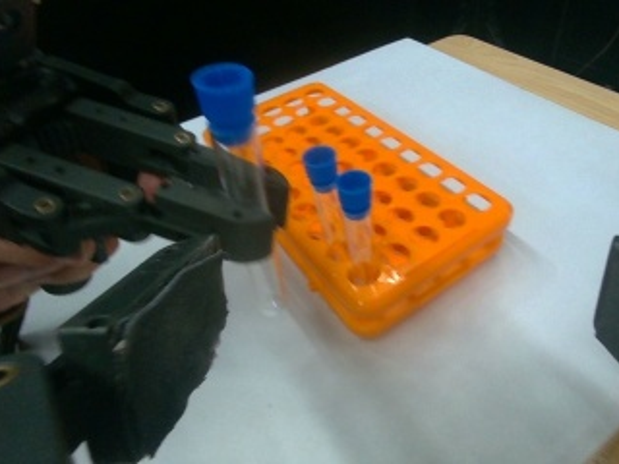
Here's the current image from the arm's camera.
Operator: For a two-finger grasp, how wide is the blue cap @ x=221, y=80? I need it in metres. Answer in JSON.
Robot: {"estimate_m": 0.014}
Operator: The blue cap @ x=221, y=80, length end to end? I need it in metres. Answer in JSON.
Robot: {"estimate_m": 0.023}
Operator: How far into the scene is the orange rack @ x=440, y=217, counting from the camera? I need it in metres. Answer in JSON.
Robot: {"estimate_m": 0.266}
